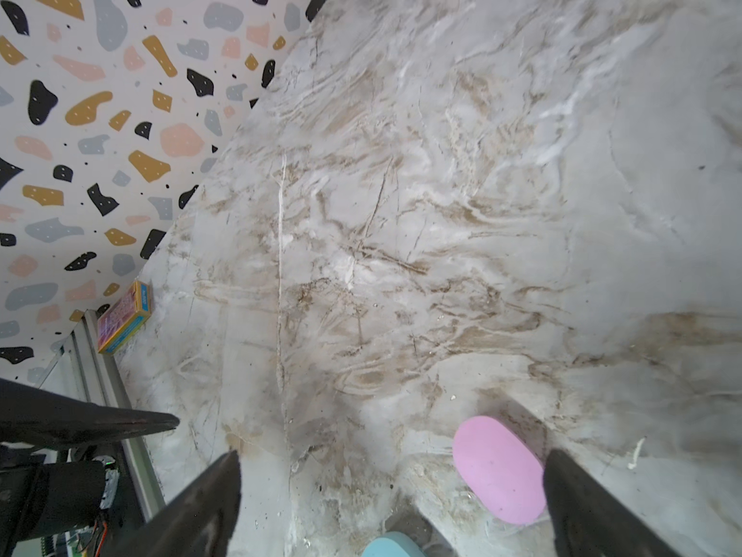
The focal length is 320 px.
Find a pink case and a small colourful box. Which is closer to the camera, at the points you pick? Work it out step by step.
Pink case: pixel (499, 470), depth ≈ 19.4 cm
Small colourful box: pixel (124, 317), depth ≈ 45.5 cm
Compare the depths: 19.4 < 45.5
Closer to the camera: pink case
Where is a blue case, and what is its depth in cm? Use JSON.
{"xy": [395, 555], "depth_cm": 20.2}
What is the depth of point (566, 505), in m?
0.082
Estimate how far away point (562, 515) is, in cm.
8.4
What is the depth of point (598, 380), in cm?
20.6
